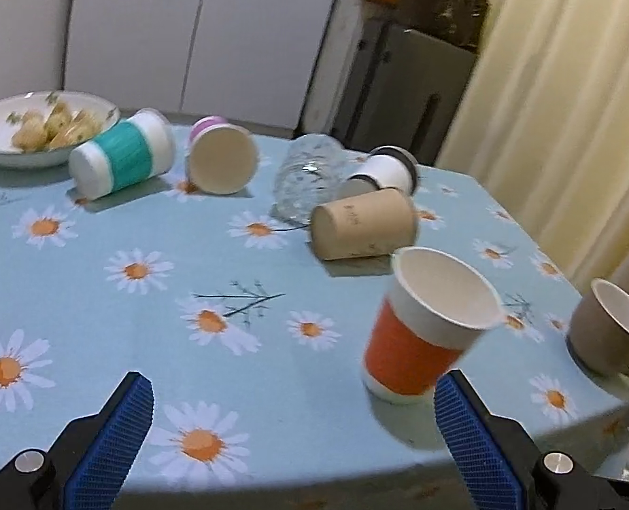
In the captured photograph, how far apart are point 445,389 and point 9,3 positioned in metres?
1.280

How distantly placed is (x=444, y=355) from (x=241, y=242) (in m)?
0.216

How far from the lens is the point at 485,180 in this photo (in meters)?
1.301

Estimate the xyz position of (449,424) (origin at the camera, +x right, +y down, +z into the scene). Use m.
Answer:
(0.038, 0.047, 0.106)

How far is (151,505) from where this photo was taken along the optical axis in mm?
188

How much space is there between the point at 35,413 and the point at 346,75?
4.888ft

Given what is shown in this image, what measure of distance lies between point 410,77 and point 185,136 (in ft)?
3.052

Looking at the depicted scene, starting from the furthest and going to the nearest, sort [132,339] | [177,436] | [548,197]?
[548,197], [132,339], [177,436]

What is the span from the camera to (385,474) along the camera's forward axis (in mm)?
235

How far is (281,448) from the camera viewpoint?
9.02 inches

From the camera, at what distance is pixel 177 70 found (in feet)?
4.889

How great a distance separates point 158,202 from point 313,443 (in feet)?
0.916

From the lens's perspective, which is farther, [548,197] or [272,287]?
[548,197]

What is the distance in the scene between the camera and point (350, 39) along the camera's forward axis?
4.649 ft

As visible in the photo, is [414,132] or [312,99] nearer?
[414,132]

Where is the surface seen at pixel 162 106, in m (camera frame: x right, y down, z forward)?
(-0.614, -0.612, 1.569)

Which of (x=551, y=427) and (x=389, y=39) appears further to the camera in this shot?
(x=389, y=39)

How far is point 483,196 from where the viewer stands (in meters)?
0.685

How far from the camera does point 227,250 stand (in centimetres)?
36.7

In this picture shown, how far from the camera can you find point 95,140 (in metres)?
0.350

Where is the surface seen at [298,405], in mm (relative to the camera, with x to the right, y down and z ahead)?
(-10, 97, 258)

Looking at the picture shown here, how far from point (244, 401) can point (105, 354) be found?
0.096 m

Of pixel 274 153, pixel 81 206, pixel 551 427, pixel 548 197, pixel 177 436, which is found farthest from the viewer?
pixel 548 197
